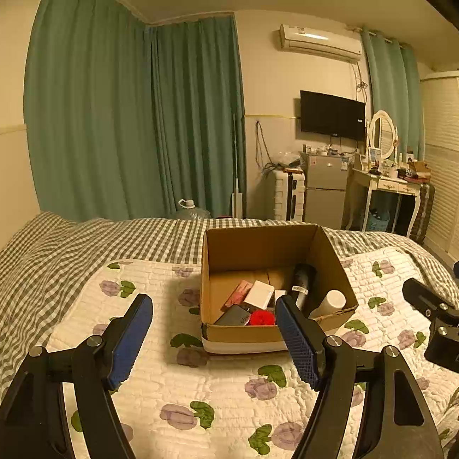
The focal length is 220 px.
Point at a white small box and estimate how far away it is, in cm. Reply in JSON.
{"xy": [259, 295], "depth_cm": 35.3}
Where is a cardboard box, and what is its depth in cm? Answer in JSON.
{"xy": [265, 254], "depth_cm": 41.2}
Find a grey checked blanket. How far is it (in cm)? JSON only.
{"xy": [51, 239], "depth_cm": 56.8}
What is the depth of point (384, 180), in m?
1.44
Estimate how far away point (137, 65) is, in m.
1.46
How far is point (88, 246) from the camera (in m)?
0.52
